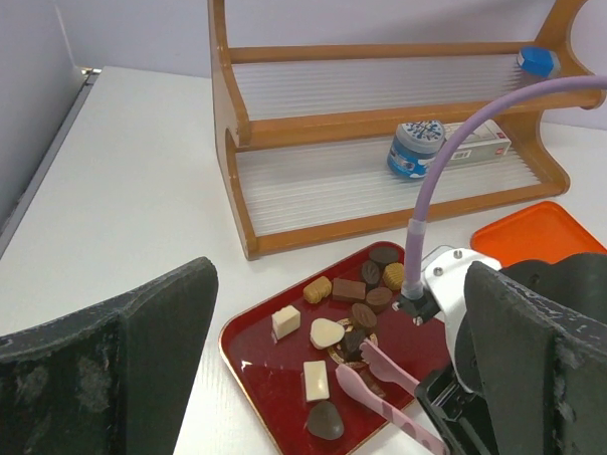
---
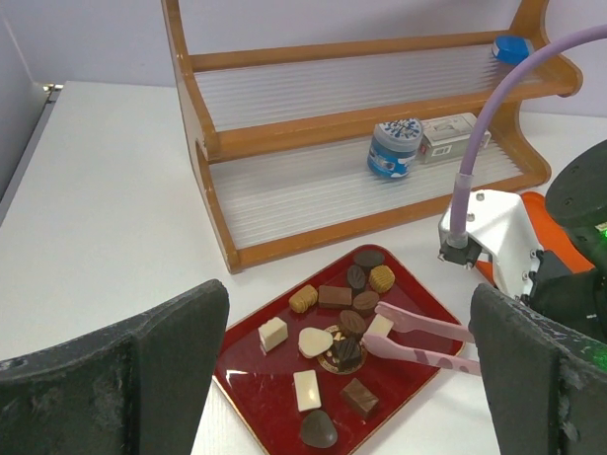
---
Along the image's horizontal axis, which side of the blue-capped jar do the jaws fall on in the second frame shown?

left

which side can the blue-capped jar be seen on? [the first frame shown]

right

